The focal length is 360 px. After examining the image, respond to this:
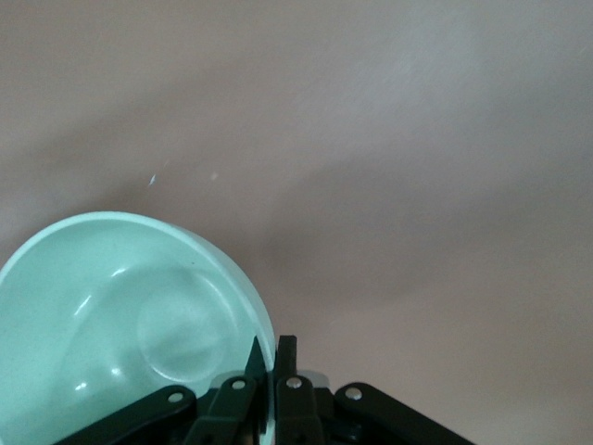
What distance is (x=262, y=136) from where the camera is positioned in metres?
0.328

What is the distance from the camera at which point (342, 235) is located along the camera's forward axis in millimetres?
341

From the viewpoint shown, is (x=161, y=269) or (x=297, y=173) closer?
(x=161, y=269)

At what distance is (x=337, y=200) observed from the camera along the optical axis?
336mm

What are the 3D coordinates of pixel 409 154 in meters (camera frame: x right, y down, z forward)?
(0.098, -0.062, 0.317)

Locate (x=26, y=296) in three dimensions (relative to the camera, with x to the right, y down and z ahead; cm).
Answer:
(-12.2, 3.2, 15.9)

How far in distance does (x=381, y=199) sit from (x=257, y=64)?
0.163m

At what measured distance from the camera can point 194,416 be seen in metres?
0.108

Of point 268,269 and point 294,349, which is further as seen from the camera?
point 268,269

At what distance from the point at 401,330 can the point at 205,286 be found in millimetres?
215

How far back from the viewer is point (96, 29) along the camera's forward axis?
0.311m

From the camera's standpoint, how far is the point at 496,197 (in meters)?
0.320

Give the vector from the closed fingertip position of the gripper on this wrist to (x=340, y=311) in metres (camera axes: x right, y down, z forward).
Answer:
(0.051, 0.025, 0.186)

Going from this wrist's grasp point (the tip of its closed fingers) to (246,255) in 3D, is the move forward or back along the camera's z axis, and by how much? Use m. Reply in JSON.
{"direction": "forward", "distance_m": 0.183}

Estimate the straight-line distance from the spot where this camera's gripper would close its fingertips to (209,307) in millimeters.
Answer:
49

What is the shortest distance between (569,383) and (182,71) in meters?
0.450

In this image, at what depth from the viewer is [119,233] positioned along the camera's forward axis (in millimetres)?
163

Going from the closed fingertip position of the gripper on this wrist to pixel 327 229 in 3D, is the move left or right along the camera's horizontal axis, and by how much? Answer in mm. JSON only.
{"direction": "right", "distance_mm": 38}

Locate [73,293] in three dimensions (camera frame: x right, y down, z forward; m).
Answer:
(-0.112, 0.035, 0.177)

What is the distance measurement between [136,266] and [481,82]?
1.018 ft

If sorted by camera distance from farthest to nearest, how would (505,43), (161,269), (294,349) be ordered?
1. (505,43)
2. (161,269)
3. (294,349)

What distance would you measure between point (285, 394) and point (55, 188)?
1.110 ft

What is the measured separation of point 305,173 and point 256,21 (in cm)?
13.6

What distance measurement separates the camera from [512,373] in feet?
1.077

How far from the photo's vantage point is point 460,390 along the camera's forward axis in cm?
33.1

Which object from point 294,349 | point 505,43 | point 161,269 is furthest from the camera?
point 505,43

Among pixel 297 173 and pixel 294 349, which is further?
pixel 297 173
